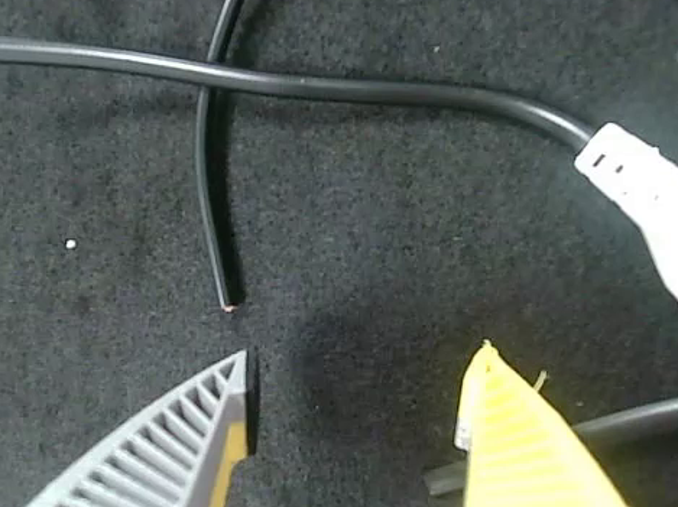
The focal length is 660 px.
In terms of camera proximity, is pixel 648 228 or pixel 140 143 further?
pixel 140 143

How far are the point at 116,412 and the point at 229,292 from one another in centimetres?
3.8

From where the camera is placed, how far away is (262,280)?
135mm

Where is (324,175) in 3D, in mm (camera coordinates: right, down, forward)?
(-3, -16, 133)

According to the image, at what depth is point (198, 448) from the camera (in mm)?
98

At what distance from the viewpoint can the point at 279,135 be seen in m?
0.135

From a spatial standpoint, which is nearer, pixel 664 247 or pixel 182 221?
pixel 664 247

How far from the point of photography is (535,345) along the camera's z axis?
0.409 feet

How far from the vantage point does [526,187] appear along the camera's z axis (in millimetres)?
126

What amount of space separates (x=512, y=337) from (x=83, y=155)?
3.90 inches

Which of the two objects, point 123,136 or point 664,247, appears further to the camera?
point 123,136

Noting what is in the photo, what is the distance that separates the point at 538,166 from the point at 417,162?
22 mm

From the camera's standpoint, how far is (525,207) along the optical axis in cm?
12.6

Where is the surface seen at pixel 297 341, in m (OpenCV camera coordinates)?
(-0.009, 0.018, 0.133)

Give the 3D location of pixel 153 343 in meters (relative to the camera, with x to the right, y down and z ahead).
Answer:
(-0.040, 0.019, 0.140)

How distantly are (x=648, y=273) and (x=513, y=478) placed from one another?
0.049 metres

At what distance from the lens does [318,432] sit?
13.2cm

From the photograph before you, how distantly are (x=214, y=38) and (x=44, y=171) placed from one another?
0.050 meters

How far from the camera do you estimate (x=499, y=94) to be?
12.6cm

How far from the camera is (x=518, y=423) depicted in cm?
10.3
